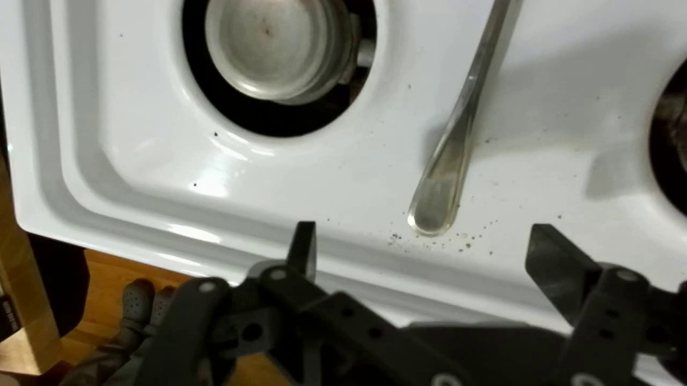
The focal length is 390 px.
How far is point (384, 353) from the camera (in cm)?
7.7
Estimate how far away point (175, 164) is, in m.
0.234
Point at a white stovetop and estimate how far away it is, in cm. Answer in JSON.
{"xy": [182, 199], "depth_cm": 24.0}
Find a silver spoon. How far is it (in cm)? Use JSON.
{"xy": [435, 202], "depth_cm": 20.8}
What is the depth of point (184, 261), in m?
0.227
